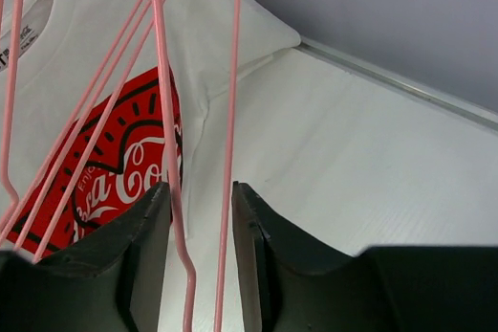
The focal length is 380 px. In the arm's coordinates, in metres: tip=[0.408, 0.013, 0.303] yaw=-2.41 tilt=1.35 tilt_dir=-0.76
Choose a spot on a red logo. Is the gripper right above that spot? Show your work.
Red logo: at (125, 164)
Where the gripper would land: (302, 280)
Error right in the picture ≈ -0.177 m
Error up in the picture ≈ 0.126 m
Picture right, in the arm's axes = (cos(yaw), sin(yaw)) = (cos(-2.41), sin(-2.41)) = (-0.744, -0.668)
Picture up, in the arm's axes = (-sin(yaw), cos(yaw)) = (0.668, -0.744)
Move = error right × picture right + error up × picture up = -0.177 × (-0.744, -0.668) + 0.126 × (0.668, -0.744) = (0.216, 0.024) m
Goal = tip + move = (0.408, 0.013) + (0.216, 0.024) = (0.624, 0.037) m
Distance to move = √(0.216² + 0.024²) = 0.217 m
Lined up (within 0.02 m)? 0.217 ≥ 0.02, so no
